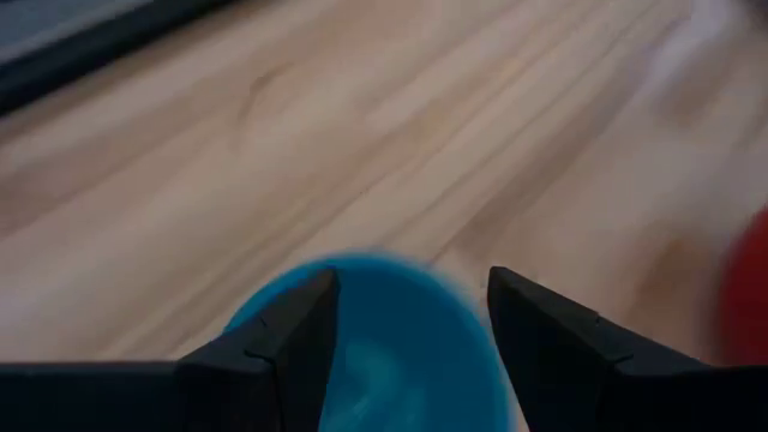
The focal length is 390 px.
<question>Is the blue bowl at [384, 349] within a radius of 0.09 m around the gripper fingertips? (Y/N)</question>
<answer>N</answer>
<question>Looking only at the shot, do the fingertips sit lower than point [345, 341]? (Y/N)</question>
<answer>N</answer>
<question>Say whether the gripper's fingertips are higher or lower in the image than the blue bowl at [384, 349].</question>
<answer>higher</answer>
